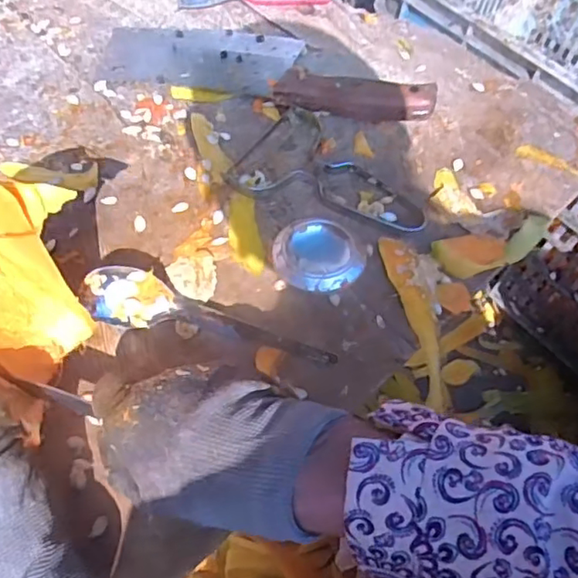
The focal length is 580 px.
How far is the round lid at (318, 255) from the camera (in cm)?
40.1
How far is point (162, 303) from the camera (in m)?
0.352
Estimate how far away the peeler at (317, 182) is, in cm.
44.3
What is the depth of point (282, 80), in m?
0.475
